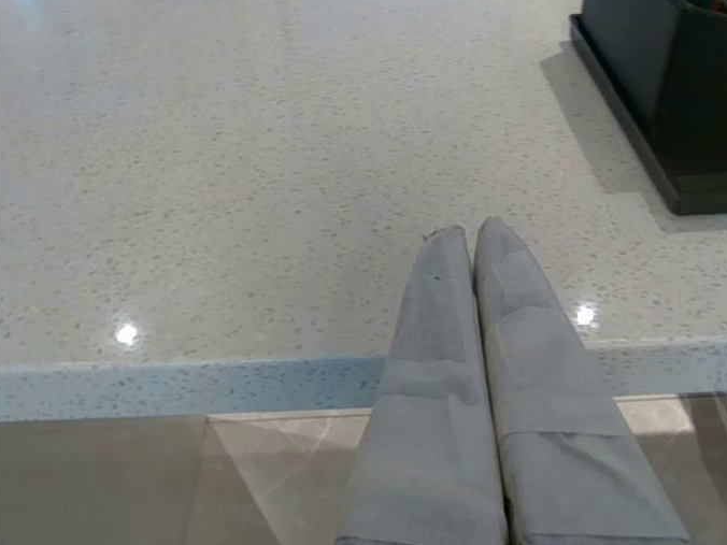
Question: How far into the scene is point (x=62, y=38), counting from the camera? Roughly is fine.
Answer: 23 in.

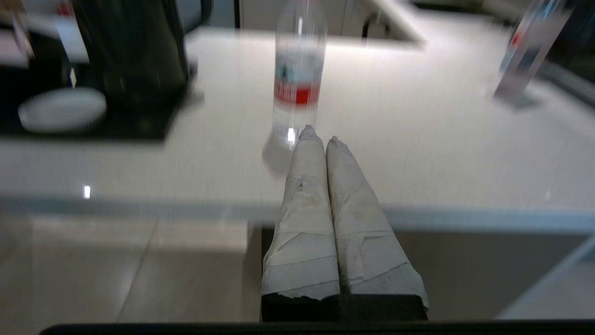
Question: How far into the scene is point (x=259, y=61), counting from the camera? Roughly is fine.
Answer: 23 in.

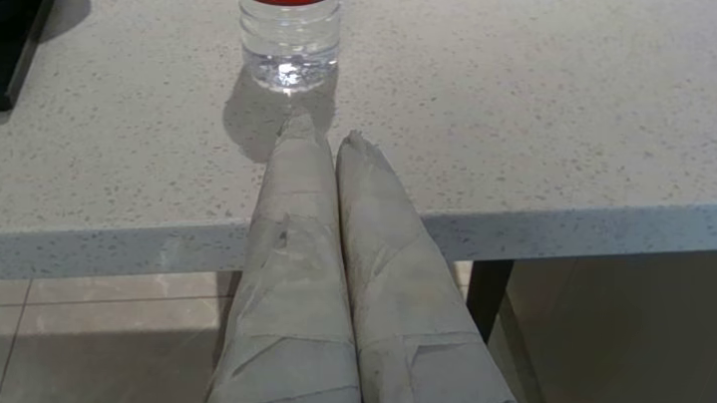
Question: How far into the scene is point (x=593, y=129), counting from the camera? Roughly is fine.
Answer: 14 in.

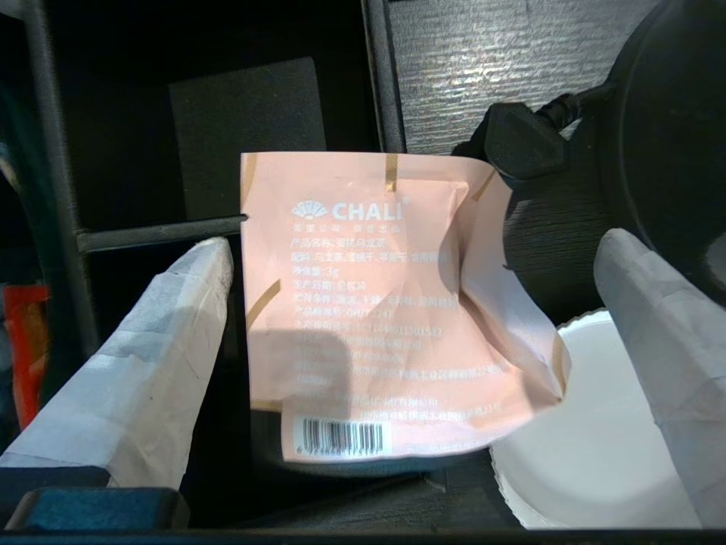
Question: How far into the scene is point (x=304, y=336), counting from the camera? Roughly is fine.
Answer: 5 in.

